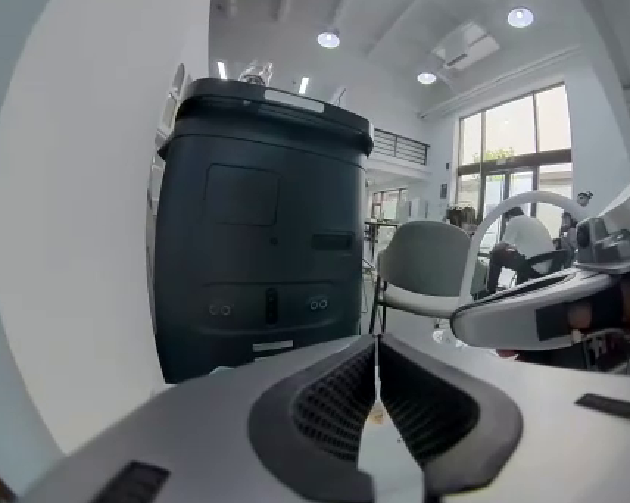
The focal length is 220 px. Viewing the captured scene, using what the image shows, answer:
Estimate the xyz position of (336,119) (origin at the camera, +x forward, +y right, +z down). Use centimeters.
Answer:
(44.3, 3.6, -29.1)

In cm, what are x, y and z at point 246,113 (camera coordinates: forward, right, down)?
(43.0, -15.9, -28.4)

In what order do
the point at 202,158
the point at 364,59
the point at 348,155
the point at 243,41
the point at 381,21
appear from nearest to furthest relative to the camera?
the point at 202,158, the point at 348,155, the point at 381,21, the point at 243,41, the point at 364,59

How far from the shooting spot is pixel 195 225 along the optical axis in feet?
1.513

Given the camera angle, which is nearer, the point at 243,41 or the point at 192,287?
the point at 192,287

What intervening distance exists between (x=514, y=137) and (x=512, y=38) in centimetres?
232.0

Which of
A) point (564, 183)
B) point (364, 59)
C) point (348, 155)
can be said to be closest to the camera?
point (348, 155)

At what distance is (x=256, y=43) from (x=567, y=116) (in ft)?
23.916

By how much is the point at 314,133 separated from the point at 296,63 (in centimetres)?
605.8

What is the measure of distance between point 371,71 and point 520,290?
271.55 inches

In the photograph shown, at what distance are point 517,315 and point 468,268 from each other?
0.226 meters

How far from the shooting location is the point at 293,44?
4.302 meters

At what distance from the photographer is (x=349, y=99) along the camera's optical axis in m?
4.993

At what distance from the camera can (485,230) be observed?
0.257m

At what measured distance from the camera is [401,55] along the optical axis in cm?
407.8

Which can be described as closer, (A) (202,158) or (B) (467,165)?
(A) (202,158)

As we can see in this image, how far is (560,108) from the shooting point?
2.143 m

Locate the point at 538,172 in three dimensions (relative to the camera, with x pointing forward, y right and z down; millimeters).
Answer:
(2954, 4563, -1589)

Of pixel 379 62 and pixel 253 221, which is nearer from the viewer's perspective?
pixel 253 221

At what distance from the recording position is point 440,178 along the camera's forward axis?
5.466 m

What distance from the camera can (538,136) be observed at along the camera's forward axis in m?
2.779

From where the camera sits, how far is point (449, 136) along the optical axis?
16.377ft

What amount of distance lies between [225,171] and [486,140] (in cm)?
635.0
